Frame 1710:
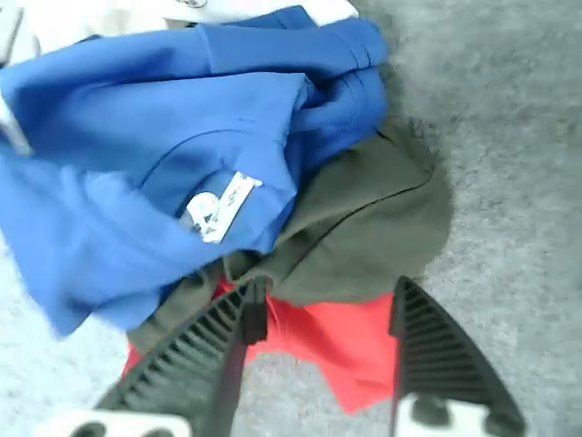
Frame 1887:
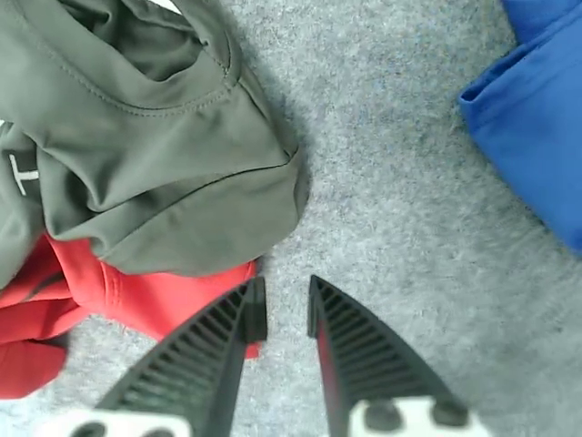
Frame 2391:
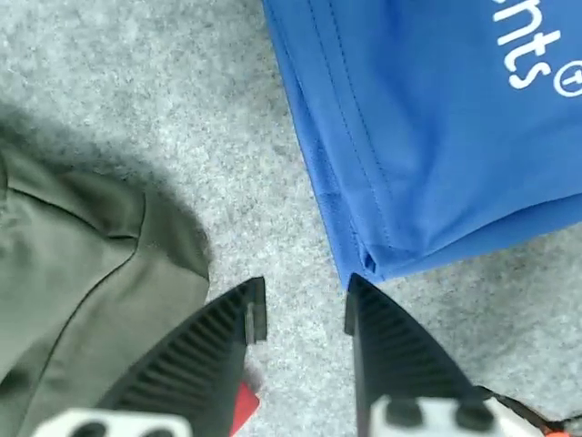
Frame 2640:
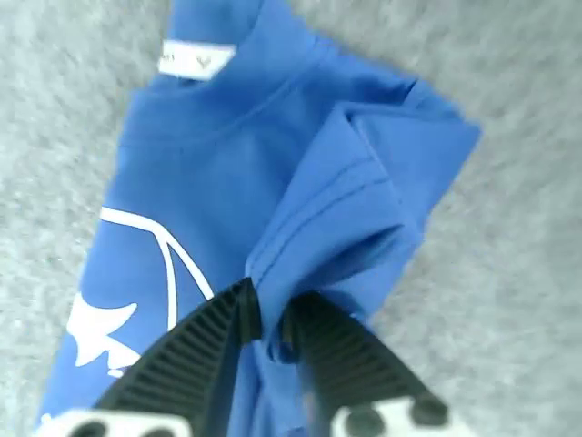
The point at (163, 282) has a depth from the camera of 15.9 cm.
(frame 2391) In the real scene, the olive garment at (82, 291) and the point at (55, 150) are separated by 5.9 cm, point to point.
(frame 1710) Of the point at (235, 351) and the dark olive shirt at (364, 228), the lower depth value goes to the point at (235, 351).
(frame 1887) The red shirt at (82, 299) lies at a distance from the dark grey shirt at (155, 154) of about 8.2 cm.
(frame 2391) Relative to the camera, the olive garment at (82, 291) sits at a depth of 14.9 cm.
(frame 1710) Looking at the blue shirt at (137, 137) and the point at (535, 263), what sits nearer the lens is the blue shirt at (137, 137).
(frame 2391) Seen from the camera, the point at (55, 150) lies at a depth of 16.6 cm.
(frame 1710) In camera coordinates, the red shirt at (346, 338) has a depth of 22.1 cm.
